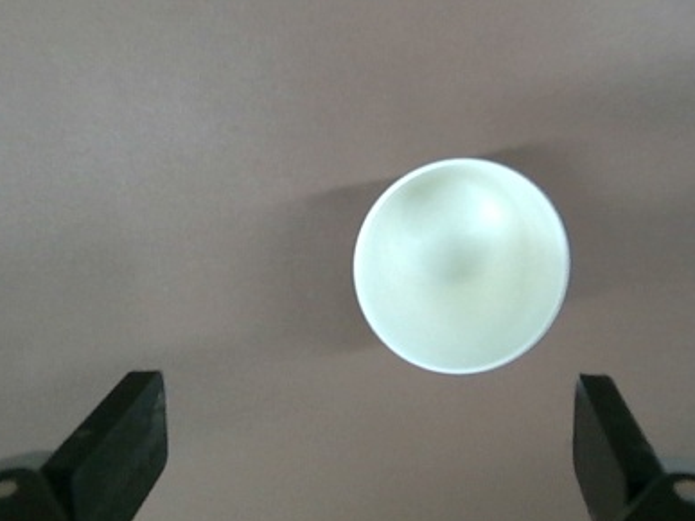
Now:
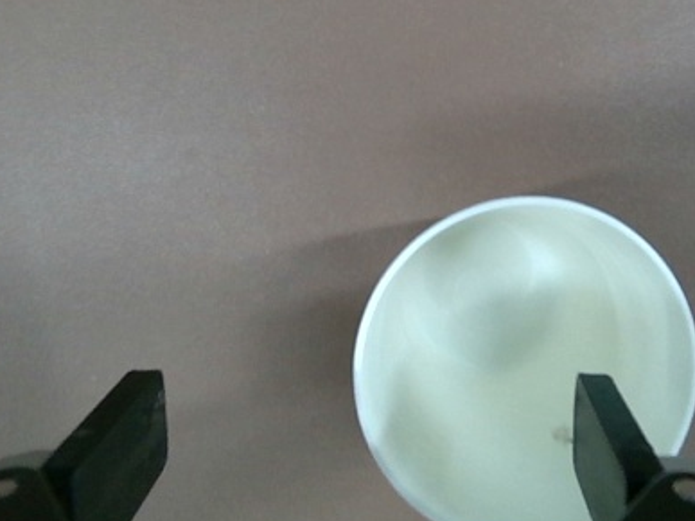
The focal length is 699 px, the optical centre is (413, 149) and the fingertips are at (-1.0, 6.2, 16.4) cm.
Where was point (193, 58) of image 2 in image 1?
[234, 59]
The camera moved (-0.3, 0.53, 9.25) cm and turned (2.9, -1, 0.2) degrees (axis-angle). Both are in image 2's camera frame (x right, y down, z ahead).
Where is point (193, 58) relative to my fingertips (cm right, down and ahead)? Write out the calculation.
Same point in image 1: (234, 59)
Lens distortion: small
With the camera's turn undone = (234, 59) rotated by (-2.9, 1, -0.2) degrees = (248, 96)
Parallax in x = 248 - 193 = 55 px
Pixels from centre = 248 - 413 = -165 px
Depth = (focal length · move right - pixels from centre · move ahead) / parallax = (699 · (-0.3) - (-165) · 9.25) / 55 = (-209.7 - (-1526.25)) / 55 = 1316.55 / 55 = 23.9 cm
Right of the camera = (x - centre x) · depth / focal length = (193 - 413) · 23.9 / 699 = -7.5 cm
Down from the camera = (y - centre y) · depth / focal length = (58 - 149) · 23.9 / 699 = -3.1 cm
Offset = (right, down, depth) - fingertips = (-7.5, -3.1, 23.9) - (-1.0, 6.2, 16.4) = (-6.5, -9.3, 7.5) cm
Between the fingers? no
